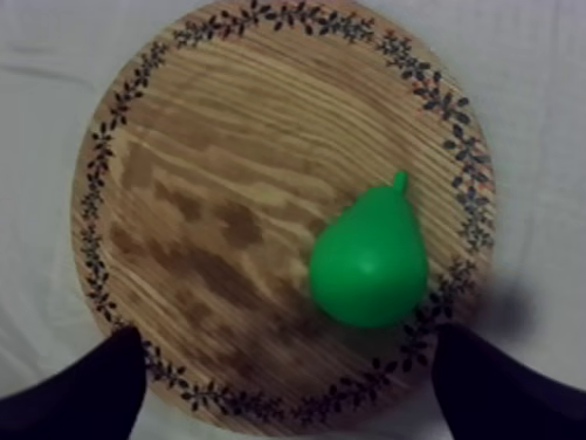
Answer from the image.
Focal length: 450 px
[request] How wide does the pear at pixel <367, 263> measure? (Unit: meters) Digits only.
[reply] 0.067
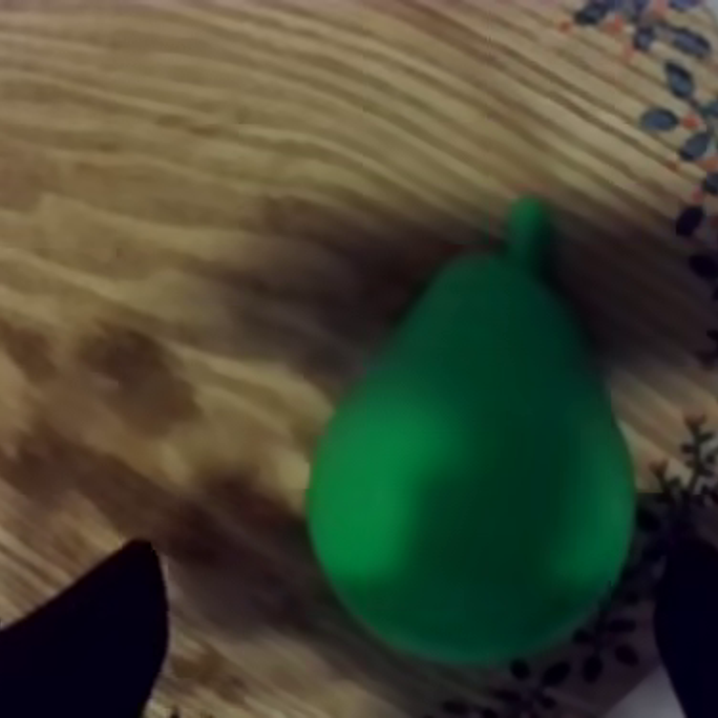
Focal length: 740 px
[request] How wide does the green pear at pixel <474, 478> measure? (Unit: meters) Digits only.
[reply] 0.064
